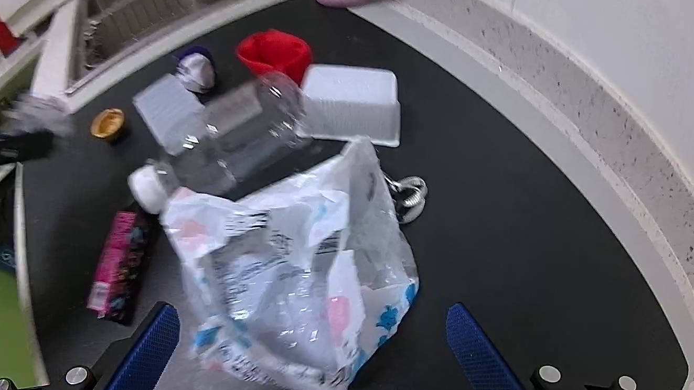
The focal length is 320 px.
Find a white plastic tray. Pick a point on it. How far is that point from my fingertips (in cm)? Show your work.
Where the fingertips would meet: at (316, 305), depth ≈ 12.9 cm
White plastic tray: at (353, 104), depth ≈ 21.1 cm
Ahead = object depth - fingertip depth = 21.1 - 12.9 = 8.2 cm
Right of the fingertips ≈ 2.7 cm
Down from the fingertips ≈ -11.5 cm
Total distance = sqrt(ahead^2 + right^2 + down^2) = sqrt(8.2^2 + 2.7^2 + (-11.5)^2) = 14.4 cm
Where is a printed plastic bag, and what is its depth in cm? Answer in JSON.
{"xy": [299, 275], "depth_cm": 15.6}
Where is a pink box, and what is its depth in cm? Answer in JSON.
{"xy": [119, 266], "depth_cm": 18.5}
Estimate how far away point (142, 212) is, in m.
0.212
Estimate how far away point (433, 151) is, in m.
0.230
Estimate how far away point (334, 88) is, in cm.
21.6
